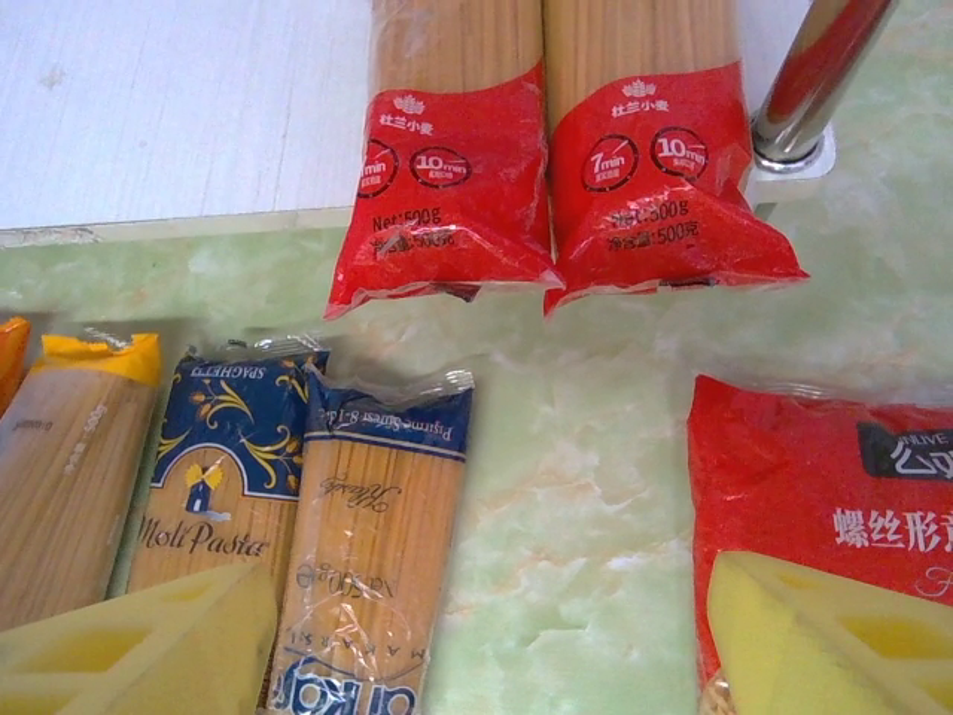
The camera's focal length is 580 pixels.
Question: Estimate how much forward motion is left before the fingertips come level with the spaghetti packet at (384, 450). Reply in plain English.
Answer: Approx. 14.3 centimetres.

Question: Euclidean distance, fingertips → the red bag at (822, 483)? Reply in plain English.
Answer: That's about 17.4 centimetres.

Question: How big is the sideways gap from the hand to the spaghetti packet at (384, 450), and which way? Reply in plain English.
Answer: 4.3 centimetres left or so.

